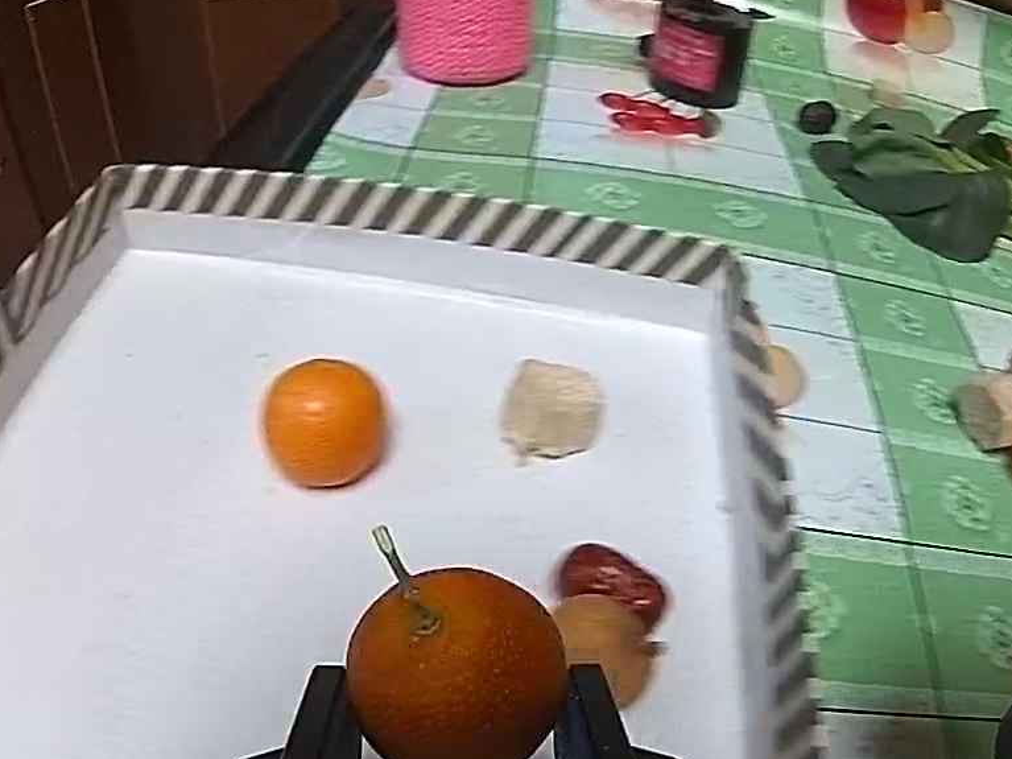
Query: Suppose a toy car drives from the white tray at (100, 611) straight to the photo's right side. Does it have to cross the middle of the photo?
1. yes 2. no
Result: 1.
Query: In a 1x2 grid whose cells are indexed by increasing x, which cell contains the white tray at (100, 611), column 1 or column 0?
1. column 1 2. column 0
Result: 2.
